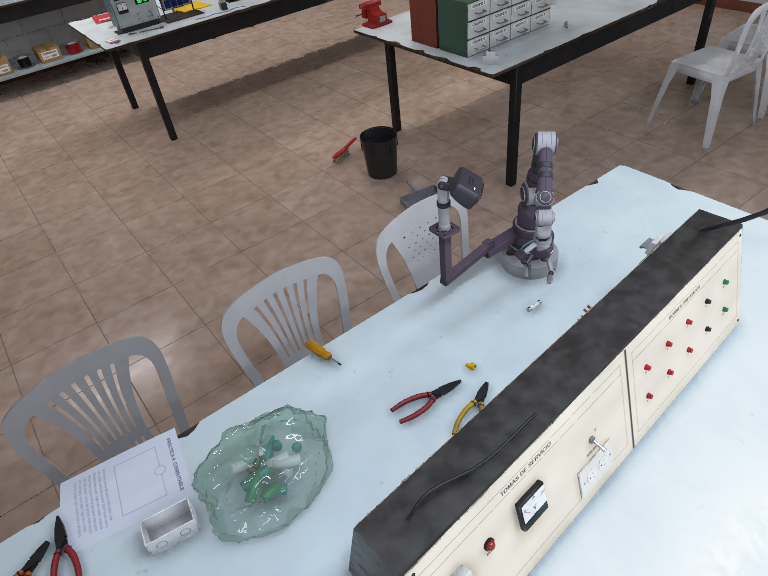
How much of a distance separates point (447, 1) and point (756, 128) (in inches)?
89.43

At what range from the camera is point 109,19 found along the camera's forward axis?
4.455 meters

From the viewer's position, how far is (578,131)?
397.4cm

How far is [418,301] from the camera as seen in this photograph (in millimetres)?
1701

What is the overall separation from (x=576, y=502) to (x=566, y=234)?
96.4 cm

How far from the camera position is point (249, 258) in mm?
3247

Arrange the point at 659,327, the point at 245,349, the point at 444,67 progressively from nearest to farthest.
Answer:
the point at 659,327, the point at 245,349, the point at 444,67

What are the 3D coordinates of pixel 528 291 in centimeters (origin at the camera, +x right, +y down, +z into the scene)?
(42.4, 1.0, 168.6)

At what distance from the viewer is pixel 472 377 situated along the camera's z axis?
1466 millimetres

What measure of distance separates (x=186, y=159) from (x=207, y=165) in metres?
0.225

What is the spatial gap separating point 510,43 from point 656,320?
2496 mm

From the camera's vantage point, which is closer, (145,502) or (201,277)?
(145,502)

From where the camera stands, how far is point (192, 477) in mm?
1328

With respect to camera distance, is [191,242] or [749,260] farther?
[191,242]

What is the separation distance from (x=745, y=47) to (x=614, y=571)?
12.856 ft

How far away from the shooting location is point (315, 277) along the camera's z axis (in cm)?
182.0

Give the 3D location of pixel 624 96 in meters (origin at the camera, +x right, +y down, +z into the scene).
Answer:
(1.803, -1.435, 4.310)

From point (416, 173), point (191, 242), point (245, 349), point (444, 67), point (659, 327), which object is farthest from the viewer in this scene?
point (444, 67)

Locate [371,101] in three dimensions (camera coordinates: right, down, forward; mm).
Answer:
(-102, -1526, 4704)

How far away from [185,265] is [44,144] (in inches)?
96.17

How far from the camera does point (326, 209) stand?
355.0cm

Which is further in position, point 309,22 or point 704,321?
point 309,22

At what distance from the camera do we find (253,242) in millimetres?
3359
